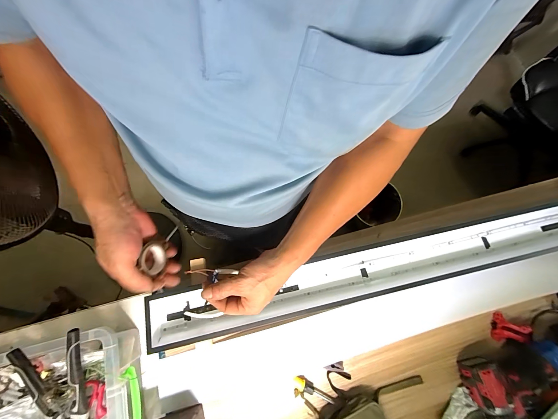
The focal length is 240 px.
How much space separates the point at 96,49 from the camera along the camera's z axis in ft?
0.497

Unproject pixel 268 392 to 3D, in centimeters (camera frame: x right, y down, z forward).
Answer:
(-2.2, 36.7, 47.3)

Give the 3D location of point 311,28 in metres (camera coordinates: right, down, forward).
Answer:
(0.019, -0.103, 0.135)

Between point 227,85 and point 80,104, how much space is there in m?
0.229

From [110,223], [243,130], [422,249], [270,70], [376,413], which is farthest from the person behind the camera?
[422,249]

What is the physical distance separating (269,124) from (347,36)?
85 millimetres

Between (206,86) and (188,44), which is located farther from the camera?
(206,86)

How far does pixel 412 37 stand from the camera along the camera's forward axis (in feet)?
0.501

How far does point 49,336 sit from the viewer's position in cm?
51.9

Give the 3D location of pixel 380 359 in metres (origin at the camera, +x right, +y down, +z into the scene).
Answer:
(0.210, 0.311, 0.489)

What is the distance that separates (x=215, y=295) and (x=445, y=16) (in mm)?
369

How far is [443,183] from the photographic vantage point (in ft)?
4.593

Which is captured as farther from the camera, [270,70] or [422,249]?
[422,249]

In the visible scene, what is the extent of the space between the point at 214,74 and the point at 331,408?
22.72 inches

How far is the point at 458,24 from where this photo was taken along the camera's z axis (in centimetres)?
14.9

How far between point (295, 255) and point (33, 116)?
352 mm

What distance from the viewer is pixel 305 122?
19.7 centimetres

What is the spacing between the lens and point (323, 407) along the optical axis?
46.1 cm

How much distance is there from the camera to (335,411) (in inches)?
17.67

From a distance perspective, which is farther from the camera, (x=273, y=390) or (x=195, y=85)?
(x=273, y=390)

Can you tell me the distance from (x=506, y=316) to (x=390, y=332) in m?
0.267

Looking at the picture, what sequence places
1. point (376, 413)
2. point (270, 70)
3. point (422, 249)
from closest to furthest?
1. point (270, 70)
2. point (376, 413)
3. point (422, 249)

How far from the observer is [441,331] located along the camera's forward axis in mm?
477
